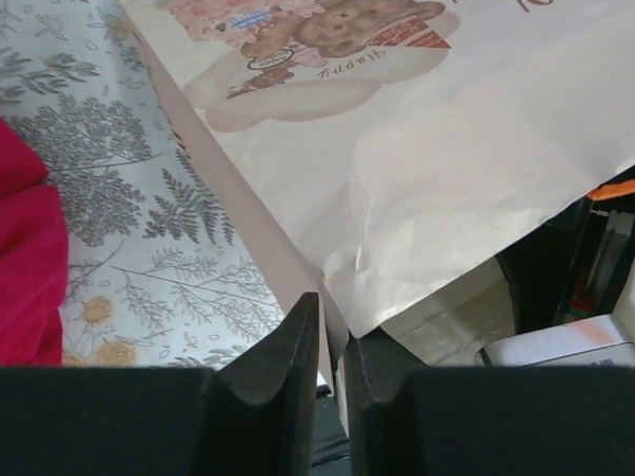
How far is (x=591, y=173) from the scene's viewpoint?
5.14 inches

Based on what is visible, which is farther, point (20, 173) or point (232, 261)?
point (232, 261)

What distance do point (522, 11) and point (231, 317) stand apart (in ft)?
0.959

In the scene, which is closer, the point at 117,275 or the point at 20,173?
the point at 20,173

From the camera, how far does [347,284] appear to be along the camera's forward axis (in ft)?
0.419

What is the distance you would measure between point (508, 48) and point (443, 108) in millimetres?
40

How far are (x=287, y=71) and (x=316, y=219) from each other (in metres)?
0.082

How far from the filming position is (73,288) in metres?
0.340

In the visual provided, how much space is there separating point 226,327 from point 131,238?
0.100m

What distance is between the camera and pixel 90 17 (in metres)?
0.326

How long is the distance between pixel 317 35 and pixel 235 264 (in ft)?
0.692

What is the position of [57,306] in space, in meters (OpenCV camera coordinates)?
(-0.183, 0.049, 0.328)

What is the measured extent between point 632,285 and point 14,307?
0.323 meters

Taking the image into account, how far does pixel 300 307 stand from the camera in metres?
0.124

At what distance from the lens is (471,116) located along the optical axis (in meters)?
0.150

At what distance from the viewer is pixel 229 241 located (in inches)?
14.44

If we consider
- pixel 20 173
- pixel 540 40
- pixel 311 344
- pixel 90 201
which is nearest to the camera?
pixel 311 344

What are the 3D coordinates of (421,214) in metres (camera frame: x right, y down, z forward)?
(0.031, -0.007, 0.136)

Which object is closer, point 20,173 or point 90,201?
point 20,173

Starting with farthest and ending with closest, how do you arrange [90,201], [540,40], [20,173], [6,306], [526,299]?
[90,201]
[20,173]
[6,306]
[526,299]
[540,40]

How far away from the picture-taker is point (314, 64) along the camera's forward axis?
0.190 metres

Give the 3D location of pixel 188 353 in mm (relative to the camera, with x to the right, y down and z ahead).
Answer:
(-102, 92, 367)

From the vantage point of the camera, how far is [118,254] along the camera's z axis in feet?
1.136
